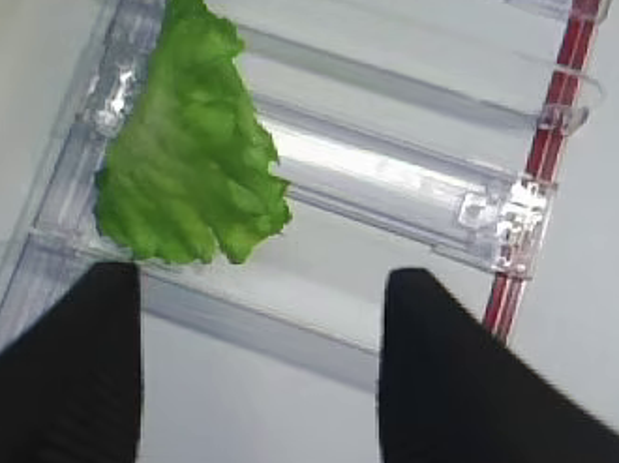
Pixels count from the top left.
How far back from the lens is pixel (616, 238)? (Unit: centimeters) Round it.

36 centimeters

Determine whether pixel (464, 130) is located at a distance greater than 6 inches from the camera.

Yes

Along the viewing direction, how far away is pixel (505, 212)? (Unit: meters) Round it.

0.36 meters

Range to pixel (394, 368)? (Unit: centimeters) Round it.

11 centimeters

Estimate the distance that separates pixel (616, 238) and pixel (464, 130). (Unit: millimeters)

70 millimeters

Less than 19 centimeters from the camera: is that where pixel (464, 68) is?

No

